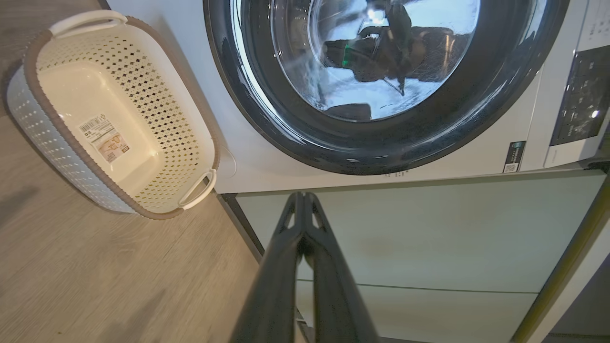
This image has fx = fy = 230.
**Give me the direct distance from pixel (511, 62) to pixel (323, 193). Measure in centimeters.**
Approximately 40.5 cm.

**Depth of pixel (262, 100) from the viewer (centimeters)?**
I'd say 42.5 cm.

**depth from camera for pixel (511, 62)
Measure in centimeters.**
Somewhere near 31.1 cm.

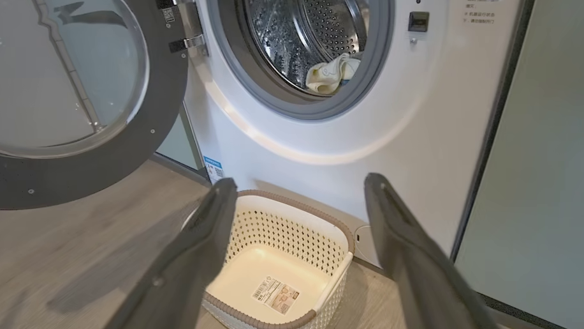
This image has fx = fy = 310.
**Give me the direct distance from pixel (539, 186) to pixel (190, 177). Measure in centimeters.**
Approximately 89.1 cm.

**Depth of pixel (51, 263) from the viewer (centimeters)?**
I'd say 76.8 cm.

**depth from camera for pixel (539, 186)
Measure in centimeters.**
Somewhere near 34.6 cm.

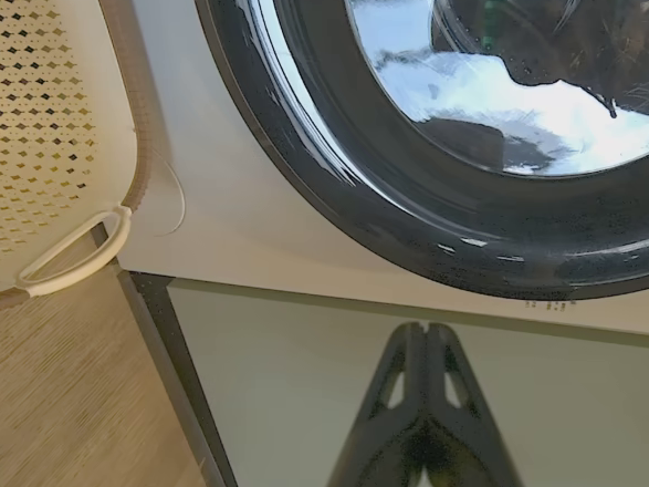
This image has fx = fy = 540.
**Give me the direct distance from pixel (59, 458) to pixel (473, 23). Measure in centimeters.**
Approximately 62.1 cm.

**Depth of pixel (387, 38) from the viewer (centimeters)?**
I'd say 42.0 cm.

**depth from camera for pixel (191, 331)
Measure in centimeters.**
Somewhere near 68.2 cm.

